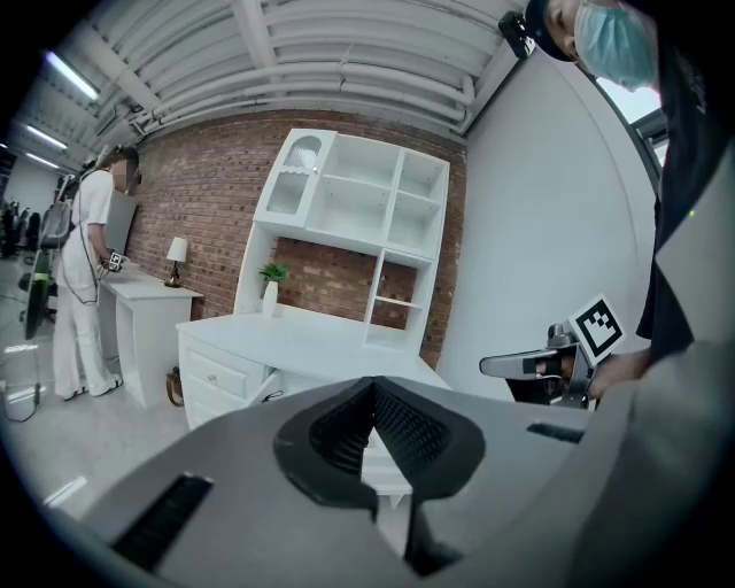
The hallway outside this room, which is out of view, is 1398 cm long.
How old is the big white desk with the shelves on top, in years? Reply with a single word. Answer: Unknown
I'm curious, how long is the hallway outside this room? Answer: The hallway outside this room is 1398 cm long.
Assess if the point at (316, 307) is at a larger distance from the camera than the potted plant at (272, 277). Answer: yes
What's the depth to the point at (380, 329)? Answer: around 109.7 cm
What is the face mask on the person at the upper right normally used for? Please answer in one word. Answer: Protection
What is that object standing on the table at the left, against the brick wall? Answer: It is a table lamp with a white shade.
